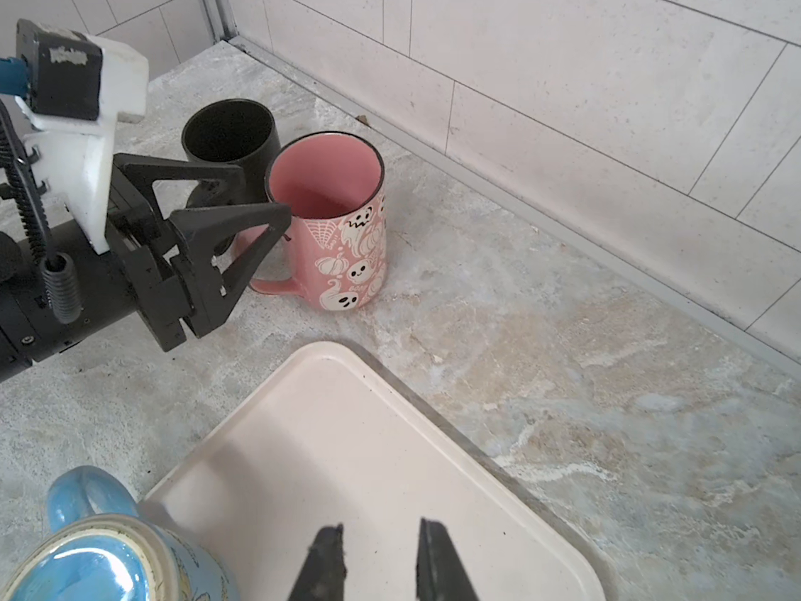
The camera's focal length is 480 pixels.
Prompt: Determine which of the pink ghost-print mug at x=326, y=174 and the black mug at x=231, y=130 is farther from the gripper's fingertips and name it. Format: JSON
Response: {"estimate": "black mug"}

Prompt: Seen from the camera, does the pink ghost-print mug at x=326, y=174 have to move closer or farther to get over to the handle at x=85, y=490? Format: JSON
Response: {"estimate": "closer"}

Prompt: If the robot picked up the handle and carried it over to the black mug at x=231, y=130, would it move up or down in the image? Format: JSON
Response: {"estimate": "up"}

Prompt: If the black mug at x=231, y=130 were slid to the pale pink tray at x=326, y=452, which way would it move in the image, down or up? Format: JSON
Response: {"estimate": "down"}

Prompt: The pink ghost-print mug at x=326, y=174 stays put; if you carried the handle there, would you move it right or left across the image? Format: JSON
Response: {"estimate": "right"}

